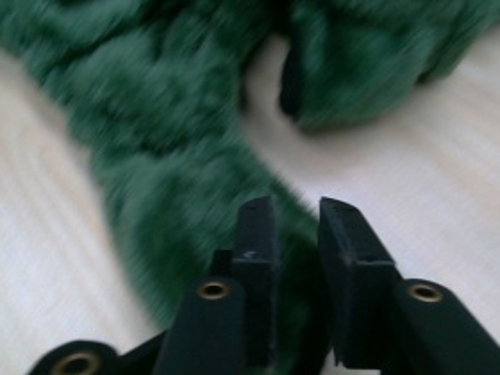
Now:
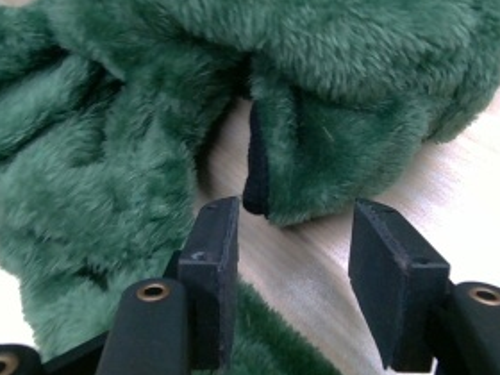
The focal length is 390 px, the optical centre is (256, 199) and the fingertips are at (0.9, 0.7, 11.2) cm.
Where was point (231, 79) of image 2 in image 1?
[274, 9]
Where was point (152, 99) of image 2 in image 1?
[208, 16]
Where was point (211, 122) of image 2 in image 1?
[254, 42]
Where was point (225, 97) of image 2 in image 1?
[267, 24]
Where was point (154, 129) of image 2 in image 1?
[208, 41]
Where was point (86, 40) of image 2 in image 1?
out of view
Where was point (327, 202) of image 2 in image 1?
[344, 106]
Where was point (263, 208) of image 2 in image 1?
[293, 108]
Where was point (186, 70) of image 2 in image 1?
out of view
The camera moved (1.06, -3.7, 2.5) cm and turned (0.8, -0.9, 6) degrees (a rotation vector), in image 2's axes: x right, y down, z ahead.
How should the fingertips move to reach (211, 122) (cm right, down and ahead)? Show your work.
In image 1: (254, 42)
Lens distortion: small
Corrected for the turn = (254, 42) rotated by (-0.8, 0.9, -6) degrees = (244, 49)
Disparity in y = 49 - 122 = -73 px
Pixels from centre = 49 - 199 = -150 px
Depth = (focal length * move down - pixels from centre * move ahead) / disparity = (390 * (-3.7) - (-150) * 2.5) / (-73) = (-1443 - (-375)) / (-73) = -1068 / (-73) = 14.6 cm
Right of the camera = (x - centre x) * depth / focal length = (211 - 256) * 14.6 / 390 = -1.7 cm
Down from the camera = (y - centre y) * depth / focal length = (122 - 199) * 14.6 / 390 = -2.9 cm
From the fingertips = (right, down, depth) - fingertips = (-1.7, -2.9, 14.6) - (0.9, 0.7, 11.2) = (-2.6, -3.6, 3.4) cm
Would the fingertips close on that exact spot? no
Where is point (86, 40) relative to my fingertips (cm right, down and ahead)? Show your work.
In image 1: out of view, so can't triangulate
Depth by eye: about 12.0 cm
Right of the camera = (x - centre x) * depth / focal length = (86 - 256) * 12.0 / 390 = -5.2 cm
Down from the camera = (y - centre y) * depth / focal length = (40 - 199) * 12.0 / 390 = -4.9 cm
From the fingertips = (right, down, depth) - fingertips = (-5.2, -4.9, 12.0) - (0.9, 0.7, 11.2) = (-6.1, -5.6, 0.8) cm
Would the fingertips close on that exact spot? no
